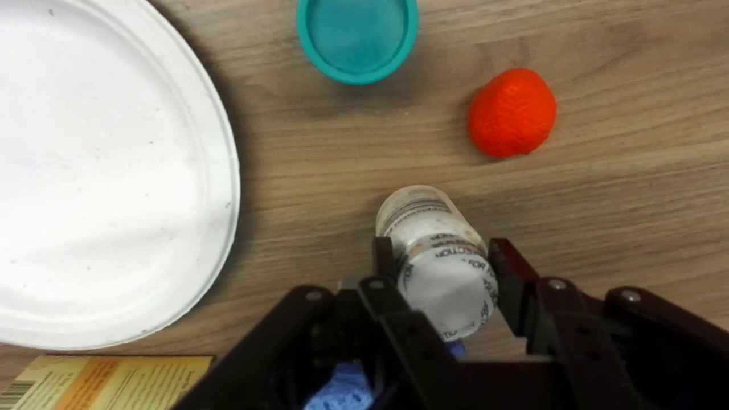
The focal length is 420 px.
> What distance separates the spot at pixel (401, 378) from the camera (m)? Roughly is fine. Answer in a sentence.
The depth of the spot at pixel (401, 378) is 0.09m.
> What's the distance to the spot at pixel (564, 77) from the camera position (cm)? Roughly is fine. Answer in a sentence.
Looking through the camera, the spot at pixel (564, 77) is about 24cm away.
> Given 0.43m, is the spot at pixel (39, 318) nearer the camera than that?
yes
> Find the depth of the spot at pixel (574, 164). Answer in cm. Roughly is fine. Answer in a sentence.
Along the camera's viewing axis, the spot at pixel (574, 164) is 25cm out.
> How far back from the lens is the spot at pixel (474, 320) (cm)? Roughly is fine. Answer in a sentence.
The distance from the camera to the spot at pixel (474, 320) is 16cm.
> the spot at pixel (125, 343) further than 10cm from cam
yes
